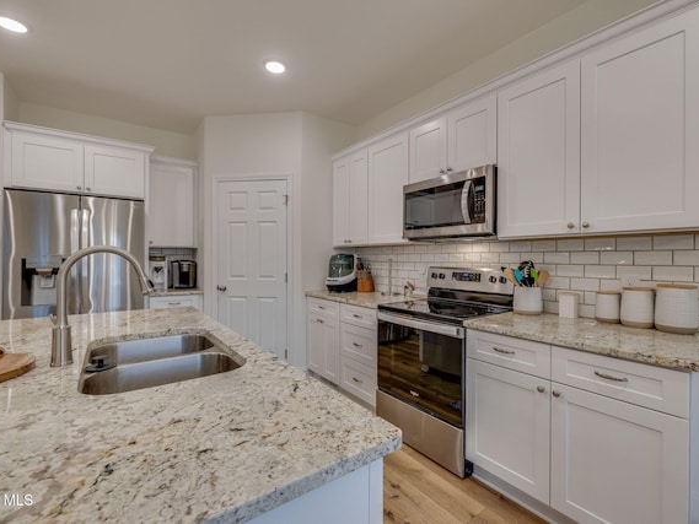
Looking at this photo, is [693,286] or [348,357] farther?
[348,357]

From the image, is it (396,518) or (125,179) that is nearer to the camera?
(396,518)

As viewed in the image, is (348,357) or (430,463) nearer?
(430,463)

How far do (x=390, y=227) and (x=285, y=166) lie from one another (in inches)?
53.3

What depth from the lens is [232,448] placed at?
613 mm

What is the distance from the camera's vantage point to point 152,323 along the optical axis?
1.71m

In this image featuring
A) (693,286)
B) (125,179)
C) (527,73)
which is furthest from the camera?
(125,179)

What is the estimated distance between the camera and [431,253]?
2917 millimetres

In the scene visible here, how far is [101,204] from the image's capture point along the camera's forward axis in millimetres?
3105

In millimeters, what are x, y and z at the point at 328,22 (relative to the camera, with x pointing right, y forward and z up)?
(-128, 2211, 1518)

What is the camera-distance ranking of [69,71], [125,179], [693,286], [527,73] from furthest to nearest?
1. [125,179]
2. [69,71]
3. [527,73]
4. [693,286]

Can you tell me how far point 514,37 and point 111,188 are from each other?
139 inches

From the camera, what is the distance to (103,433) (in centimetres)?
68

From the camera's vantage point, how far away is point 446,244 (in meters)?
2.77

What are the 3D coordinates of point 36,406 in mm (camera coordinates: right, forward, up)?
(-696, 800, -323)

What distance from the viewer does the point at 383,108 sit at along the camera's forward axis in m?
3.47

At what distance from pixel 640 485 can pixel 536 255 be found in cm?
127

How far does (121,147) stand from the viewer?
3307 mm

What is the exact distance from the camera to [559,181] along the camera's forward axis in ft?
5.91

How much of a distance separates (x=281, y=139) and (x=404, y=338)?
240cm

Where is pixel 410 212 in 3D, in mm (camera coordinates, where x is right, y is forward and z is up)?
(470, 2624, 372)

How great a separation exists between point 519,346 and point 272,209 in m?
2.67

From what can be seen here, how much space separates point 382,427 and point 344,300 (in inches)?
87.8
